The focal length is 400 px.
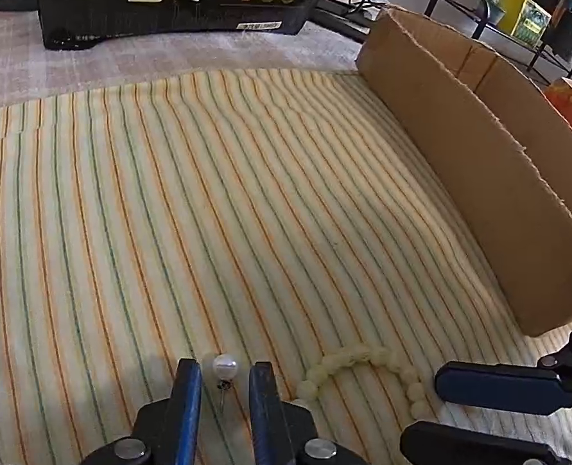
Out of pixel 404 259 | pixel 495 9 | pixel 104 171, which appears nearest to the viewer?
pixel 104 171

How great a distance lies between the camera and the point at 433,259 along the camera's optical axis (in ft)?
0.637

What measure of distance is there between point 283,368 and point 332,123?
0.529 feet

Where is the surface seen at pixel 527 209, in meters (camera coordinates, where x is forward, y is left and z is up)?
(0.177, -0.126, 0.015)

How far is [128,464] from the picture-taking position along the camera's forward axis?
6.3cm

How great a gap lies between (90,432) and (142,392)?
2.2 cm

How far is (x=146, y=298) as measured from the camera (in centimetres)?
13.4

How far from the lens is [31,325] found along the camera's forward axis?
0.112 meters

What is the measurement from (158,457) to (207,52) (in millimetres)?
265

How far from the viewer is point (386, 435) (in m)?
0.129

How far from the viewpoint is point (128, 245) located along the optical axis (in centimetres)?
14.5

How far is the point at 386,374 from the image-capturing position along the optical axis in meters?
0.145

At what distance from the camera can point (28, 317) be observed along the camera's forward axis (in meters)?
0.113

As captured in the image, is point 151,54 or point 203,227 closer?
point 203,227

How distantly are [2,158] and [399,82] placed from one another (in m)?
0.250

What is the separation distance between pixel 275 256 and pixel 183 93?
12.1cm

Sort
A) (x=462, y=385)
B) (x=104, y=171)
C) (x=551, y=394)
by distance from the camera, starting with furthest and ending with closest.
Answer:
(x=104, y=171)
(x=462, y=385)
(x=551, y=394)

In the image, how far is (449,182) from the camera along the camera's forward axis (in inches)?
9.22

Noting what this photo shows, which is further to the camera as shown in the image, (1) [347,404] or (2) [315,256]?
(2) [315,256]

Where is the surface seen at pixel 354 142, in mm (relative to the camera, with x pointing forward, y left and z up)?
(238, -43, 55)

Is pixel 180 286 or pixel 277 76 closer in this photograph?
pixel 180 286

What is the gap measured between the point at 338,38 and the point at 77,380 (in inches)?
14.92

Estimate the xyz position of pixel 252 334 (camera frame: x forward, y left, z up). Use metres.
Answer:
(0.138, 0.012, -0.037)
